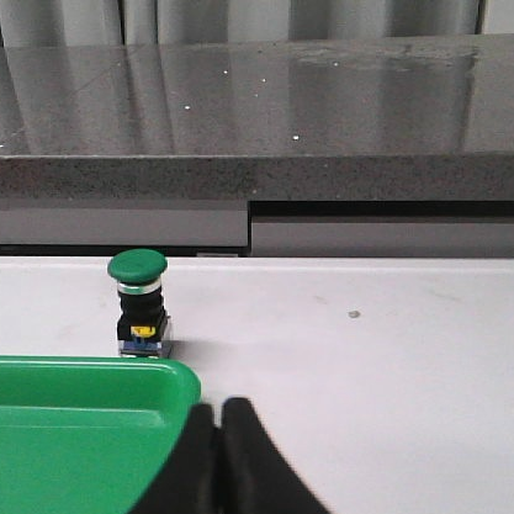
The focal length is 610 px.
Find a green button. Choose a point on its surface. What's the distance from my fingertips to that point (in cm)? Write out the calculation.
Where the fingertips would meet: at (229, 448), depth ~ 11.7 cm
Green button: at (139, 265), depth ~ 38.4 cm
Ahead = object depth - fingertip depth = 38.4 - 11.7 = 26.7 cm
Right of the fingertips ~ -5.0 cm
Down from the fingertips ~ -4.2 cm
Total distance = sqrt(ahead**2 + right**2 + down**2) = sqrt(26.7**2 + (-5.0)**2 + (-4.2)**2) = 27.5 cm
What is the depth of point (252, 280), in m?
0.516
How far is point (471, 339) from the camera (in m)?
0.432
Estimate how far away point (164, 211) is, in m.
0.548
